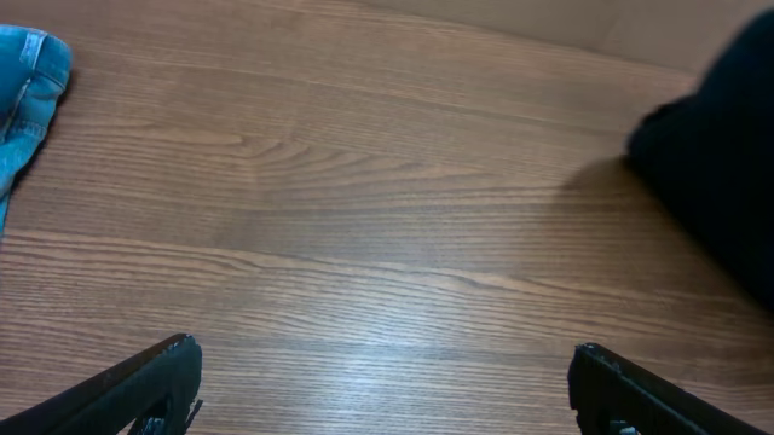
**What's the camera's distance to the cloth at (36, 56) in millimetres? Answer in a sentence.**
The cloth at (36, 56) is at a depth of 330 mm.

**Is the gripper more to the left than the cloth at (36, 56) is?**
No.

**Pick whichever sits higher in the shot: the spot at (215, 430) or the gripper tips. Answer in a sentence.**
In the shot, the gripper tips appear higher than the spot at (215, 430).

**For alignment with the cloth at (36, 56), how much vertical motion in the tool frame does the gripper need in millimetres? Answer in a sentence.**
Viewed through the wrist-mounted camera, the cloth at (36, 56) is displaced vertically from the gripper's boresight by 50 mm up.

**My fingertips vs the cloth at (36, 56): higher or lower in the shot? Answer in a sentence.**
The fingertips are lower in the shot.

